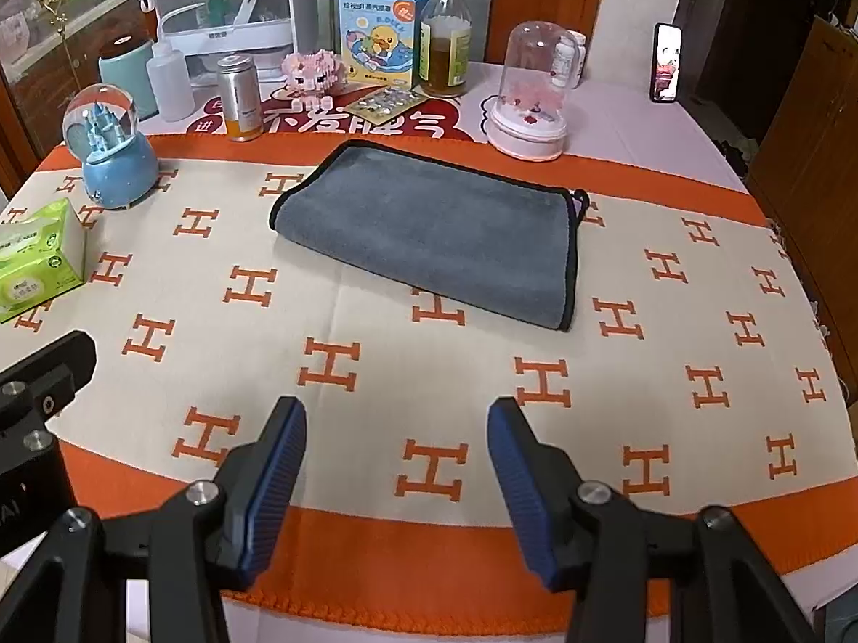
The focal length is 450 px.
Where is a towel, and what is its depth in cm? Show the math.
Location: (431, 235)
Endpoints: (281, 194), (577, 262)
Span in the image = sqrt((577 - 281)**2 + (262 - 194)**2) = 304 px
Actual span ~ 29.9 cm
Depth = focal length * actual span / span in the image = 450 * 29.9 / 304 = 44.3 cm
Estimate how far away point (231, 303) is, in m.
0.386
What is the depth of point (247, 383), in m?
0.339
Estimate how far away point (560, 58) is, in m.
0.441
